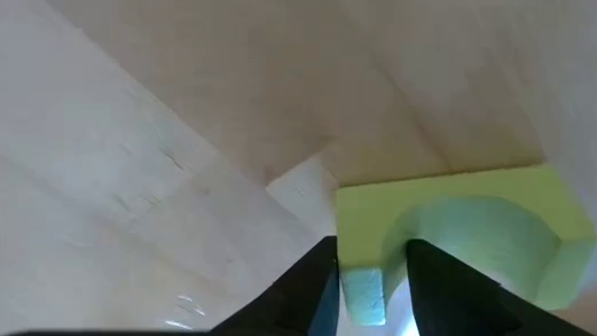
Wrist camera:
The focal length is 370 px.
- the move, not forward, that aims the claw at the light green arch at (465, 245)?
- right 26 millimetres, up 3 millimetres
